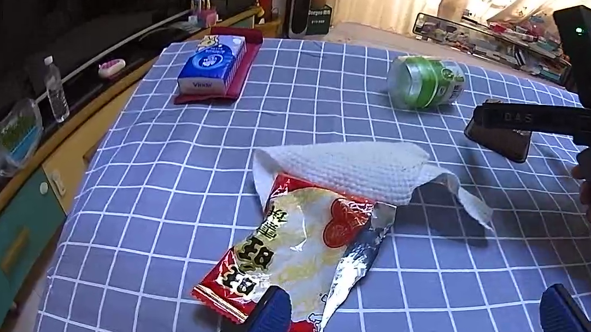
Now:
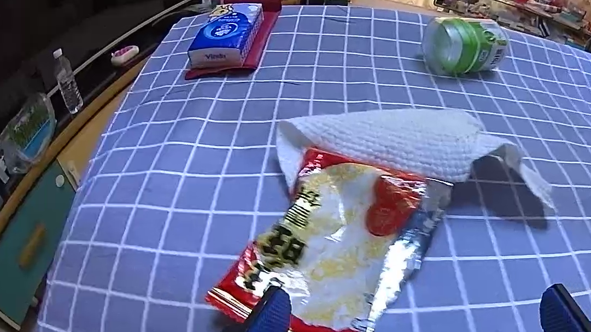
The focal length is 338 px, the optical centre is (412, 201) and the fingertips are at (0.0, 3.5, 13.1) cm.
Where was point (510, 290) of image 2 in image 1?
[447, 298]
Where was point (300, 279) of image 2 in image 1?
[268, 281]
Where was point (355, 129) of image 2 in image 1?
[320, 158]
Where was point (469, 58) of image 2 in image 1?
[428, 94]
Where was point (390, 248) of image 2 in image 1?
[342, 259]
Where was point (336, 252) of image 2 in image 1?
[298, 260]
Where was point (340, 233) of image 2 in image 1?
[302, 245]
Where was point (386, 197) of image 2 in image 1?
[340, 216]
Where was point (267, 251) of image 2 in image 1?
[242, 257]
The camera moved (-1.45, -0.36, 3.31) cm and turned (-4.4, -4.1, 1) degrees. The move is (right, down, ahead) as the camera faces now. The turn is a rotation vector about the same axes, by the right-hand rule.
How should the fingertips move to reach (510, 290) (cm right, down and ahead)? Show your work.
Same point in image 1: (447, 298)
Lens distortion: too large to triangulate
Depth by eye ≈ 16.4 cm
Right of the camera ≈ 5.0 cm
Down from the camera ≈ 4.6 cm
Offset = (right, down, depth) − fingertips = (5.0, 4.6, 16.4) − (0.0, 3.5, 13.1) = (5.0, 1.1, 3.3) cm
Would the fingertips close on that exact spot? no
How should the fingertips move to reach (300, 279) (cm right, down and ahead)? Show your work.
Same point in image 1: (268, 281)
Lens distortion: too large to triangulate
Depth by eye ≈ 13.8 cm
Right of the camera ≈ -4.8 cm
Down from the camera ≈ 3.4 cm
Offset = (right, down, depth) − fingertips = (-4.8, 3.4, 13.8) − (0.0, 3.5, 13.1) = (-4.8, -0.1, 0.7) cm
Would the fingertips close on that exact spot? maybe
